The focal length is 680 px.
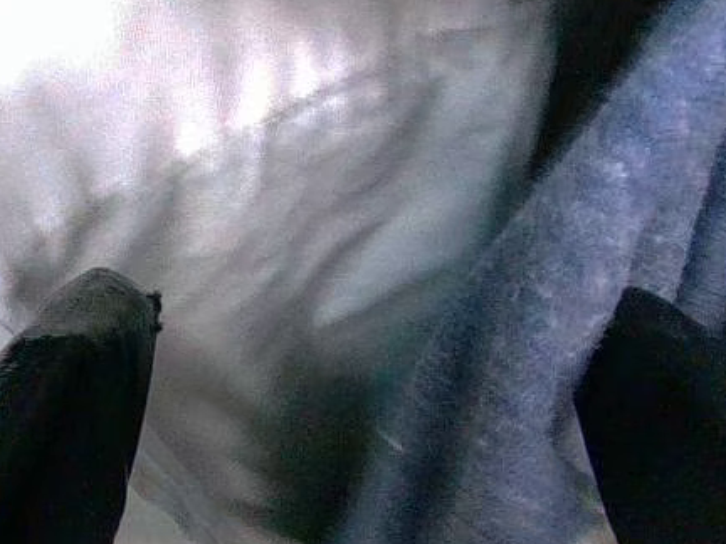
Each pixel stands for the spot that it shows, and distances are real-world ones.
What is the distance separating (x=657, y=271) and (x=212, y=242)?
0.238 ft

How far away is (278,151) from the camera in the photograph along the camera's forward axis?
4.78 inches

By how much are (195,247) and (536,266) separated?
0.063 meters

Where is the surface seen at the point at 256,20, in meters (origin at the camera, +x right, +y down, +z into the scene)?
(-0.018, -0.042, 0.112)

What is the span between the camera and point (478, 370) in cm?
8.9

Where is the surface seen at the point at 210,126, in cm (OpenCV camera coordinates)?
(-2.6, -2.4, 11.3)

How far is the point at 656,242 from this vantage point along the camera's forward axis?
0.091 meters

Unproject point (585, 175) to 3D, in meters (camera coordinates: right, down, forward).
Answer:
(0.026, -0.011, 0.082)

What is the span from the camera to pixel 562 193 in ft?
0.273

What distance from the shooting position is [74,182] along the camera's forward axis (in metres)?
0.100

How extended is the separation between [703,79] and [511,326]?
3.5 cm

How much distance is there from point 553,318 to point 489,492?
0.085 feet

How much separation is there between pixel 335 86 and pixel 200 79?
0.083 feet

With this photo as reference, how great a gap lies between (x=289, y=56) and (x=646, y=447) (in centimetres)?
8.1

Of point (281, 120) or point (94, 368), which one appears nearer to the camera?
point (94, 368)

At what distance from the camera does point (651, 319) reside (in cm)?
8.4

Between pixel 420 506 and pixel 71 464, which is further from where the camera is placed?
pixel 420 506

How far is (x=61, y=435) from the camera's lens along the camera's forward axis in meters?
0.064

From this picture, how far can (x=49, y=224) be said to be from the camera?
0.322 feet

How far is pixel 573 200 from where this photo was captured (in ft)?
0.268

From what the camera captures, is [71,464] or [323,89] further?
[323,89]
